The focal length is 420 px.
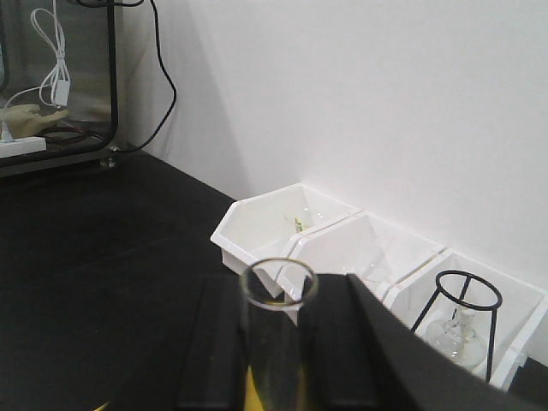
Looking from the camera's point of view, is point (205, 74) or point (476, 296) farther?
point (205, 74)

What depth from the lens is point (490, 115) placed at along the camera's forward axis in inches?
23.93

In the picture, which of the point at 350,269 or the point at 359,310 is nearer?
the point at 359,310

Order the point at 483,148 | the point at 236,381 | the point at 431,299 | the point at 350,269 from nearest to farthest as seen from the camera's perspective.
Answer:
the point at 236,381, the point at 431,299, the point at 483,148, the point at 350,269

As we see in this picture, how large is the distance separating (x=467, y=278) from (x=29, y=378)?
57.8 cm

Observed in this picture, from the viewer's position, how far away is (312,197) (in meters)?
0.85

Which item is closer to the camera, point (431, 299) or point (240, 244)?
point (431, 299)

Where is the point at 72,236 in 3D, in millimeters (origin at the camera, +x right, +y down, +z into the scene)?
(-381, 87, 809)

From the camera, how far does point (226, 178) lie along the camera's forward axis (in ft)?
3.43

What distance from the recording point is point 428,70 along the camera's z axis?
655 millimetres

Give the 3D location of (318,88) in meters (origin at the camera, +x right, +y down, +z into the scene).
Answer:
(0.085, -0.195, 0.802)

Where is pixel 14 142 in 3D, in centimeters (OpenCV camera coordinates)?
(-59.9, -11.3, 99.0)

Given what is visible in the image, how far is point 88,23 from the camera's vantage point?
98.6 cm

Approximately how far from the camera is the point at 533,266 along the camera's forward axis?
610 mm

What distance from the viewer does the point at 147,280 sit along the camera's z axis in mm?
707

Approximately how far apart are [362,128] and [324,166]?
0.12 meters

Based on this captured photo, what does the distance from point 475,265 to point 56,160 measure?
94.4 centimetres

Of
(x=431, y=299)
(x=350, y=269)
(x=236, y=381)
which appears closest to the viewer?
(x=236, y=381)

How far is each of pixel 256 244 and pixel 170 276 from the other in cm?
17.2

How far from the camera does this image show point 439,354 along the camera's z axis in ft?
0.26

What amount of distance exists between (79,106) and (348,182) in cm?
68.8

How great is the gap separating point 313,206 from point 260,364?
759 mm

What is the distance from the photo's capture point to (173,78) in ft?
3.62
